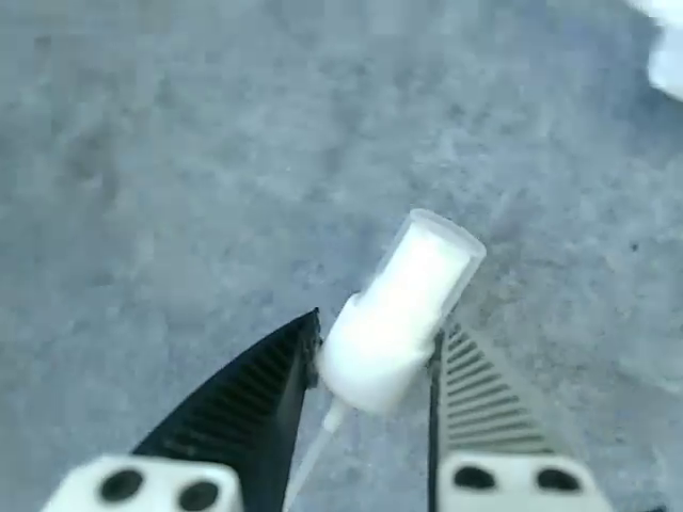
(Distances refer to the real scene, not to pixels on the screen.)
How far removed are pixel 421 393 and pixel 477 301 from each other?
37 mm

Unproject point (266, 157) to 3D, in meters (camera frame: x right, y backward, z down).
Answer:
(-0.019, -0.125, -0.025)

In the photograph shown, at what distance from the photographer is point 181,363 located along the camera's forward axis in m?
0.157

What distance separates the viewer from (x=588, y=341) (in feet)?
0.452

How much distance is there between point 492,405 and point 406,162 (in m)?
0.061

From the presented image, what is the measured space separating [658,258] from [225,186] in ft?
0.378

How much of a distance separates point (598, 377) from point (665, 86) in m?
0.083

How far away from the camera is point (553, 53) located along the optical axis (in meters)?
0.108

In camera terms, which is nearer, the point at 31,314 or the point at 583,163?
the point at 583,163

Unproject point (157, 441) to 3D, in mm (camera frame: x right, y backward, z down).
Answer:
(-32, -85, 33)

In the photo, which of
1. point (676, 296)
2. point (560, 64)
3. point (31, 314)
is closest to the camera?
point (560, 64)

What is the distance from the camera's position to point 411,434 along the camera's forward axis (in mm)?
159

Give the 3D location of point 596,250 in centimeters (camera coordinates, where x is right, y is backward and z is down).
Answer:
(6.7, -12.6, -0.1)

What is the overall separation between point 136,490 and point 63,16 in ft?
0.353

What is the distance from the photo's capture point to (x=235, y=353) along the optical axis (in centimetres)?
15.3

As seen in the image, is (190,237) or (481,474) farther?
(190,237)

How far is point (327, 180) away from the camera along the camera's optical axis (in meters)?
0.126

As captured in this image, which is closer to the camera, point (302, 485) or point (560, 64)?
point (560, 64)

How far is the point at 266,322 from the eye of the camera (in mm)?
147

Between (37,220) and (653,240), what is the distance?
0.554ft

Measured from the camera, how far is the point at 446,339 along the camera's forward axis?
11.4cm

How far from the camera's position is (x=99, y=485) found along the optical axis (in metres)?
0.074

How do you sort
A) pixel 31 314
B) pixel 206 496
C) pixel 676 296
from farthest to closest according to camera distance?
pixel 31 314 → pixel 676 296 → pixel 206 496
